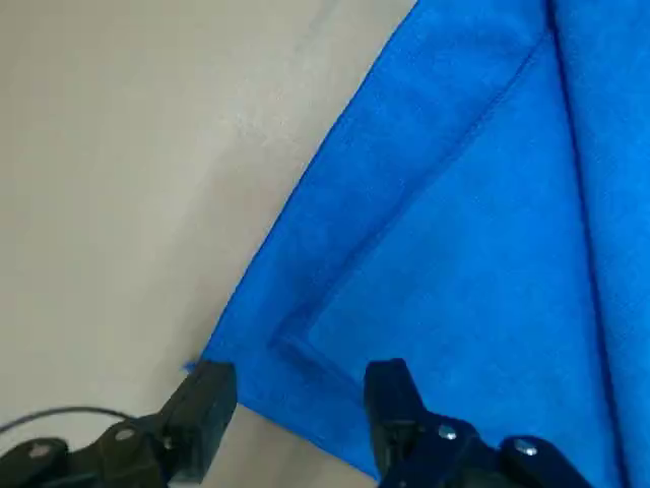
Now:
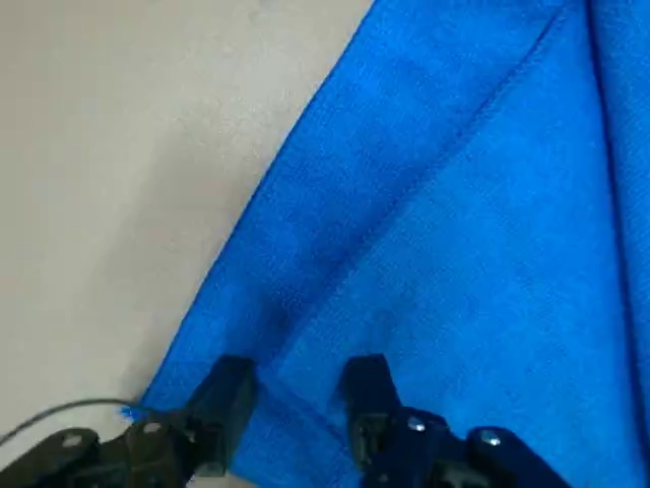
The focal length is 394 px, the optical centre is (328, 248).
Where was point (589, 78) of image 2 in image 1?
[559, 103]
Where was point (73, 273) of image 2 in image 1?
[148, 258]
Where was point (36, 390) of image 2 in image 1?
[117, 350]
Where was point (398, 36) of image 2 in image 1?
[404, 70]
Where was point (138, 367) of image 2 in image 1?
[196, 333]
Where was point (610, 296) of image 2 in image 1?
[580, 280]
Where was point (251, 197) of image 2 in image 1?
[287, 198]
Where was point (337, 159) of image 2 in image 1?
[355, 168]
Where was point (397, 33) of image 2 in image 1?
[403, 68]
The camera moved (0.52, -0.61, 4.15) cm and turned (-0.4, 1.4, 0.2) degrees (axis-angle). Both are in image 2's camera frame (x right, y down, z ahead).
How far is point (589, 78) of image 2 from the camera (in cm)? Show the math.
Match in image 1: (559, 103)
Lens distortion: small
With the camera's turn undone = (559, 103) rotated by (0.4, -1.4, -0.2) degrees = (546, 101)
Shift in x = 546 - 589 = -43 px
Pixels from centre = 546 - 328 = 218 px
Depth = (focal length × move right - pixels from centre × move ahead) / shift = (394 × 0.52 - 218 × 4.15) / (-43) = (204.88 - 904.7) / (-43) = -699.82 / (-43) = 16.3 cm
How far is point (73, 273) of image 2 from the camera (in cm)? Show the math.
Match in image 1: (148, 258)
Lens distortion: small
With the camera's turn undone = (148, 258) rotated by (0.4, -1.4, -0.2) degrees = (136, 256)
Shift in x = 136 - 73 = 63 px
Pixels from centre = 136 - 328 = -192 px
Depth = (focal length × move right - pixels from centre × move ahead) / shift = (394 × 0.52 - (-192) × 4.15) / 63 = (204.88 - (-796.8)) / 63 = 1001.68 / 63 = 15.9 cm
